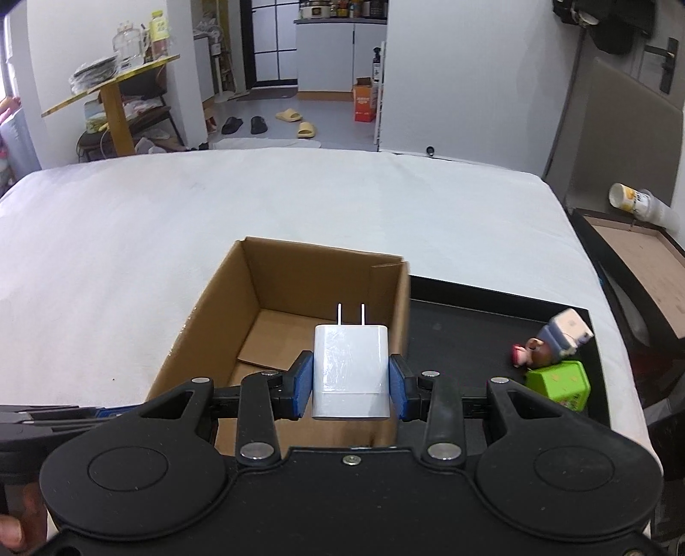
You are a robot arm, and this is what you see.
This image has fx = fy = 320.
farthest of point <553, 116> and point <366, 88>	point <366, 88>
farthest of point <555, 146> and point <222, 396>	point <555, 146>
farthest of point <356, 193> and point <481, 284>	point <356, 193>
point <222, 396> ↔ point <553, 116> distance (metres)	1.77
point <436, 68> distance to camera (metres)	1.22
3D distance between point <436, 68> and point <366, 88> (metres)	0.79
